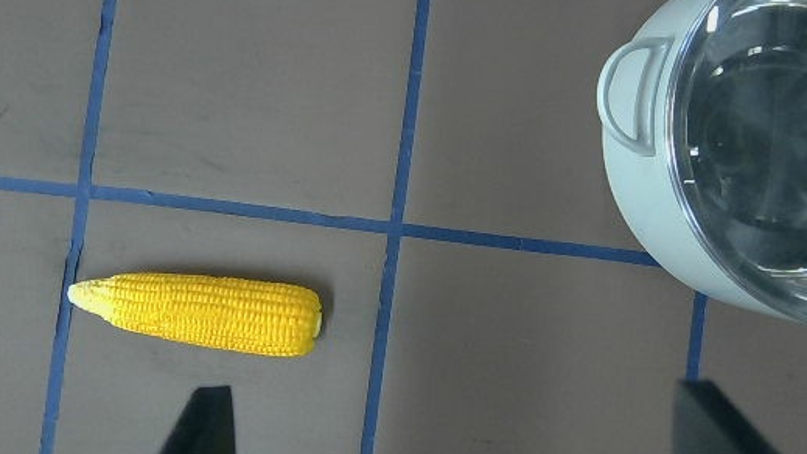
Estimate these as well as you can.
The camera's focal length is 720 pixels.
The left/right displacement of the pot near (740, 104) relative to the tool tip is 238 millimetres to the right.
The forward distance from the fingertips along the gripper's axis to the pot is 361 millimetres.
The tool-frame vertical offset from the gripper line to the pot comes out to 46 millimetres up.
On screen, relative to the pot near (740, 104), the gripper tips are lower.
